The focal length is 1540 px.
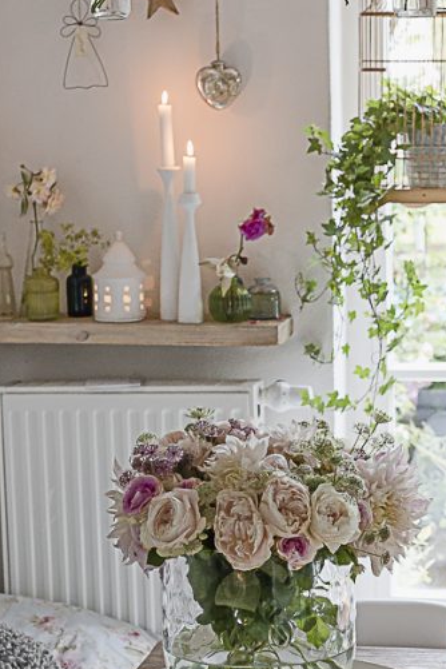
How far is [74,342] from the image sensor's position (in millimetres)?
3438

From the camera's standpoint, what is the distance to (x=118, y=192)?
11.7 feet

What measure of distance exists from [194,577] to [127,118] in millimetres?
1881

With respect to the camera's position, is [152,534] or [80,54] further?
[80,54]

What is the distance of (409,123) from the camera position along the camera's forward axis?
10.9ft

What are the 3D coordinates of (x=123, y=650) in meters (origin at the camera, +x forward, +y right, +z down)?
(3.31, -0.21, 0.68)

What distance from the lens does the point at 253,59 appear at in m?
3.49

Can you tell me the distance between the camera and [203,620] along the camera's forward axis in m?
1.88

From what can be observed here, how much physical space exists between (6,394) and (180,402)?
402mm

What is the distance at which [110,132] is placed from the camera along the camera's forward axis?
11.7 ft

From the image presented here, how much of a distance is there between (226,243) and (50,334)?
17.8 inches

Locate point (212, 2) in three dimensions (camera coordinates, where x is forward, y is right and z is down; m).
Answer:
(3.49, -0.02, -0.76)

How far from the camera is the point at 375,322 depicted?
11.7ft

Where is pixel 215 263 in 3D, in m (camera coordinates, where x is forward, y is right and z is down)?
(3.49, -0.02, -0.16)

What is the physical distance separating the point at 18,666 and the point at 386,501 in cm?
128

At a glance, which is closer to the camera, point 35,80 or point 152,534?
point 152,534

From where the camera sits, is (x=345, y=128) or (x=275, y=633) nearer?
(x=275, y=633)

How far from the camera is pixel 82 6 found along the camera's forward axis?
3538 mm

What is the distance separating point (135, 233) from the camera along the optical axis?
141 inches

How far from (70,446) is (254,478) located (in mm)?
1740

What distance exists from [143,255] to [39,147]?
349 mm
